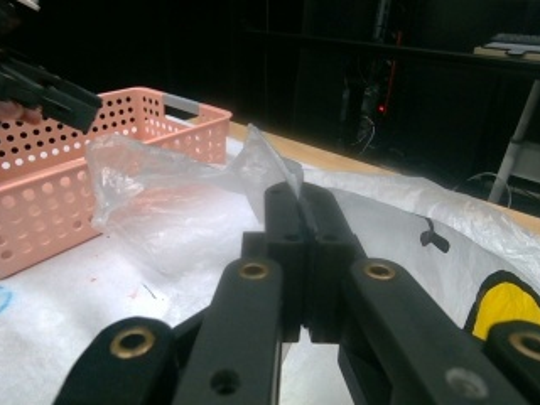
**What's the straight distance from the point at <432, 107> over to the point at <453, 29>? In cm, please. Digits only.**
36

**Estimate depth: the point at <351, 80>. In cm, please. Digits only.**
183

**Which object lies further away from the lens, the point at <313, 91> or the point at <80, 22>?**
point at <313, 91>

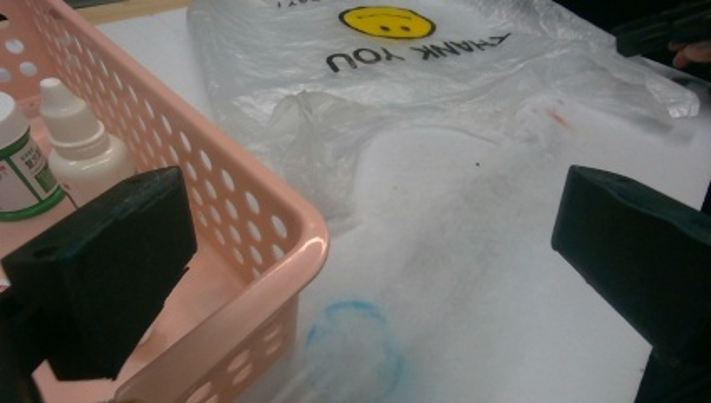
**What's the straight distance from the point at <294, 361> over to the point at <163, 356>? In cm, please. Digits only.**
9

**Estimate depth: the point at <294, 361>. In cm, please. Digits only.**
16

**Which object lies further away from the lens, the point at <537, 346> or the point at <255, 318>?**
point at <537, 346>

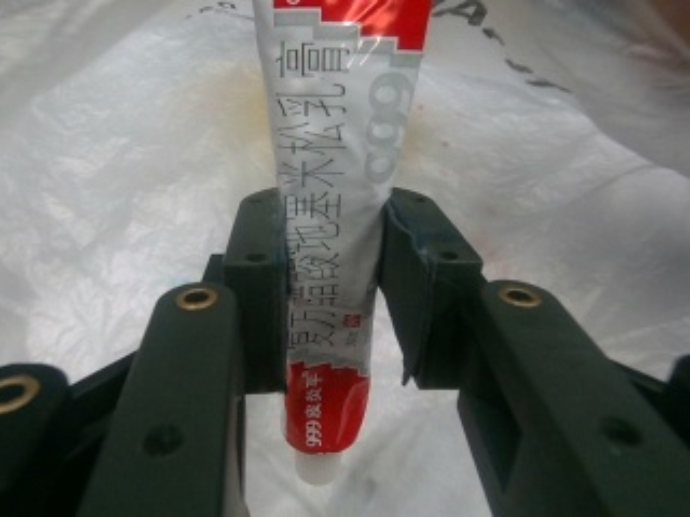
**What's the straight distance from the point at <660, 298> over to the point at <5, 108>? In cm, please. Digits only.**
37

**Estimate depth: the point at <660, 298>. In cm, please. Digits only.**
24

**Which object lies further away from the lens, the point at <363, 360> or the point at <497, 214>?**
point at <497, 214>

